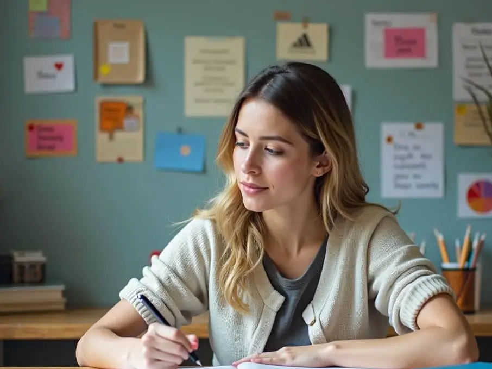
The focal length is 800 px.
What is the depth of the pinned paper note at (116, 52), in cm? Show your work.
Edges: (120, 19), (120, 84)
Real size across the view: about 20.9 cm
Size in pixels = 84 - 19 = 65 px
Distance = focal length * real size / size in pixels = 800 * 20.9 / 65 = 257.2 cm
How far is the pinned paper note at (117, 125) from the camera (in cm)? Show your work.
Edges: (120, 95), (120, 162)
Real size across the view: about 21.5 cm
Size in pixels = 162 - 95 = 67 px
Distance = focal length * real size / size in pixels = 800 * 21.5 / 67 = 256.7 cm
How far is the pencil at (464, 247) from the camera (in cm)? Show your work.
Edges: (470, 225), (460, 267)
Real size across the view: about 13.5 cm
Size in pixels = sqrt((470 - 460)^2 + (267 - 225)^2) = 43 px
Distance = focal length * real size / size in pixels = 800 * 13.5 / 43 = 251.2 cm
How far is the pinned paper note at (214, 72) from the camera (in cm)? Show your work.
Edges: (214, 36), (214, 117)
Real size across the view: about 26.3 cm
Size in pixels = 117 - 36 = 81 px
Distance = focal length * real size / size in pixels = 800 * 26.3 / 81 = 259.8 cm
